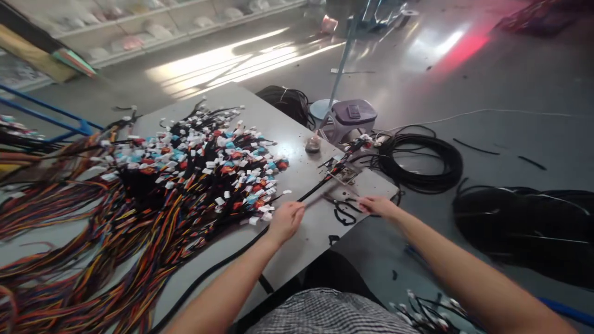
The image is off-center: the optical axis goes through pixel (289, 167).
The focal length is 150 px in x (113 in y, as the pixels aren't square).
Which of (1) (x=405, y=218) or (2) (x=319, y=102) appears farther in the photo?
(2) (x=319, y=102)

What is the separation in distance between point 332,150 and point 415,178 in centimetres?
122.5

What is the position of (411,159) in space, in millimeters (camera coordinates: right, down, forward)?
(1169, -108, 1406)

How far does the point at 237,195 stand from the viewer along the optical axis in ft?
1.660

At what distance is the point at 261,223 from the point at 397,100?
252.3 cm

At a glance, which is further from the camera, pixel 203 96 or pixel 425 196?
pixel 425 196

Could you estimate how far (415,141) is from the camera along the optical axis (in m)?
1.444

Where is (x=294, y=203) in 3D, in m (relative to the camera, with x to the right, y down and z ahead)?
(0.012, 0.133, 0.415)

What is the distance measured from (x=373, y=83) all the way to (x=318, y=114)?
1.171 metres

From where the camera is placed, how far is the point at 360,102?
3.531 ft

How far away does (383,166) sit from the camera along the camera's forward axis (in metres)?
1.397

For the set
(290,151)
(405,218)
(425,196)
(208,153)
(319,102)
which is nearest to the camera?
(405,218)

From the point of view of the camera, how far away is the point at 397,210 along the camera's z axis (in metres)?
0.368

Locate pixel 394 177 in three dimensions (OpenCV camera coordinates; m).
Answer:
(0.967, 0.111, 1.353)

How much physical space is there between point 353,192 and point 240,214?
0.424m

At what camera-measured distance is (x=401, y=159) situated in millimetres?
1395

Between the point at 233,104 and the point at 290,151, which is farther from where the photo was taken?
the point at 233,104

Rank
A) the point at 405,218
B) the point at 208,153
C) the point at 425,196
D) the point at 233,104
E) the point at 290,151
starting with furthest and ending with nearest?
the point at 425,196 → the point at 233,104 → the point at 290,151 → the point at 208,153 → the point at 405,218

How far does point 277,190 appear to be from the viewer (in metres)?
0.592

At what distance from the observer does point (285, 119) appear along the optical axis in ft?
2.421

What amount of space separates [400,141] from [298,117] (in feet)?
3.474

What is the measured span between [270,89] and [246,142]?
1.467m

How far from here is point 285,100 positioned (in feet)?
5.085
